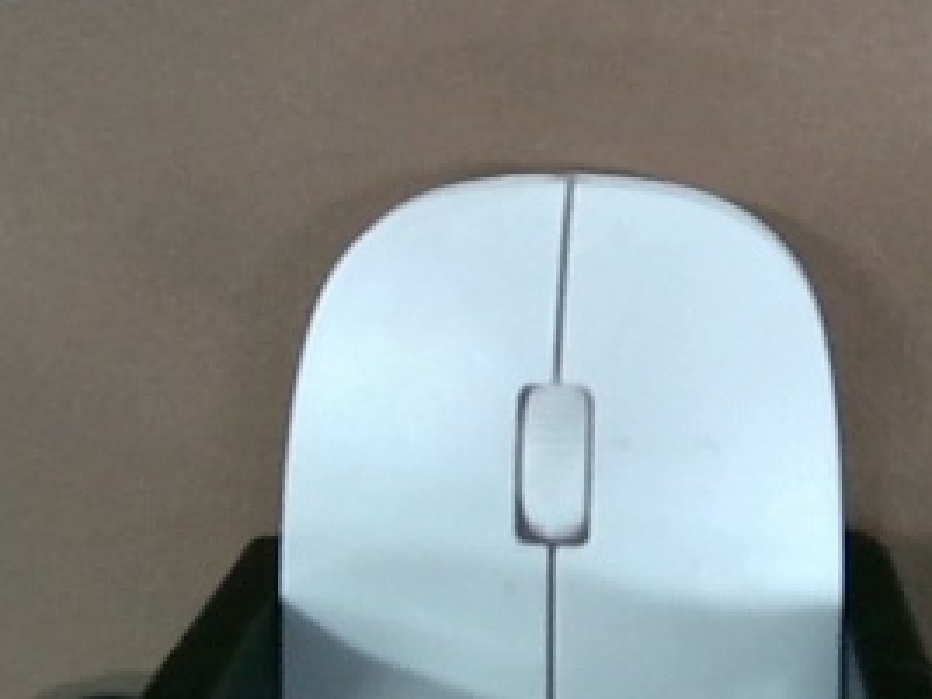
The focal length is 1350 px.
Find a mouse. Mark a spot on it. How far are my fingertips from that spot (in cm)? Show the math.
Where the fingertips would meet: at (566, 670), depth ≈ 16.4 cm
Mouse: at (558, 589), depth ≈ 13.6 cm
Ahead = object depth − fingertip depth = 13.6 − 16.4 = -2.8 cm
Right of the fingertips ≈ 0.1 cm
Down from the fingertips ≈ -1.9 cm
Distance = √(ahead² + right² + down²) = √((-2.8)² + 0.1² + (-1.9)²) = 3.4 cm
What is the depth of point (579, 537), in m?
0.136
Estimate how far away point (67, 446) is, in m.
0.155
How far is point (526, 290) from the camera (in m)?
0.138
